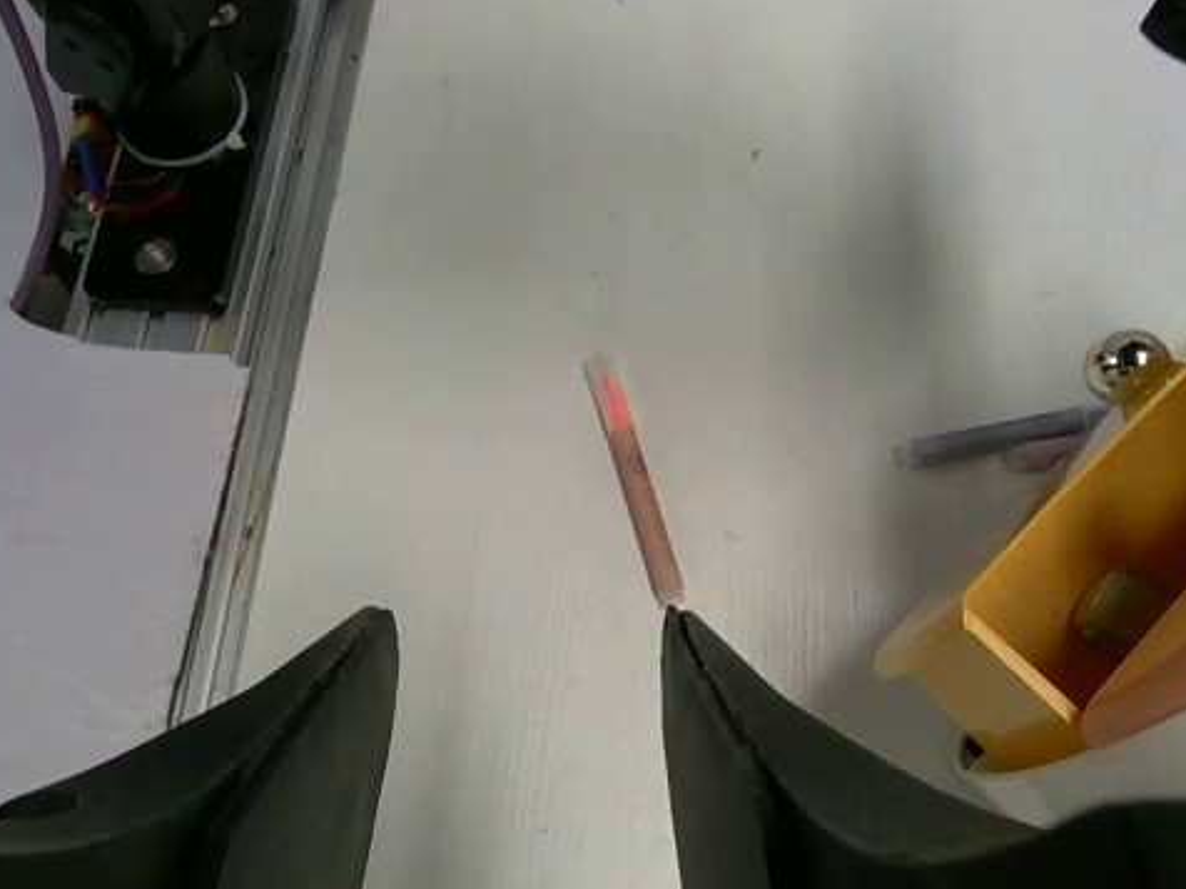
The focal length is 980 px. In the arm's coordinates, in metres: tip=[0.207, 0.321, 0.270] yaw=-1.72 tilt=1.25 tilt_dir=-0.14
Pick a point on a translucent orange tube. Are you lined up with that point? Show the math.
Translucent orange tube: at (609, 397)
Spot straight below the gripper: (567, 797)
Offset right in the picture ≈ 0.017 m
Offset up in the picture ≈ 0.175 m
Picture right, in the arm's axes = (cos(yaw), sin(yaw)) = (cos(-1.72), sin(-1.72)) = (-0.149, -0.989)
Picture up, in the arm's axes = (-sin(yaw), cos(yaw)) = (0.989, -0.149)
Move = offset right * picture right + offset up * picture up = 0.017 * (-0.149, -0.989) + 0.175 * (0.989, -0.149) = (0.171, -0.043) m
Target = tip + move = (0.207, 0.321) + (0.171, -0.043) = (0.378, 0.278) m
Distance to move = sqrt(0.171^2 + (-0.043)^2) = 0.176 m
Lined up (within 0.02 m)? 0.176 >= 0.02, so no
